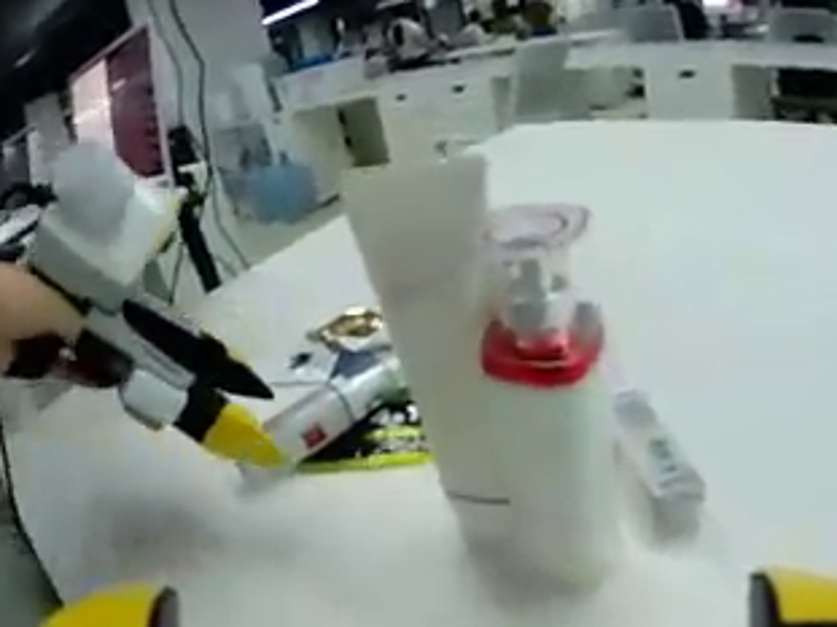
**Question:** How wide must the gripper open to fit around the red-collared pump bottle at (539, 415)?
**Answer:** Roughly 4.2 centimetres

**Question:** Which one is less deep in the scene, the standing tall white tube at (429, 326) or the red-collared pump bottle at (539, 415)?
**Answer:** The red-collared pump bottle

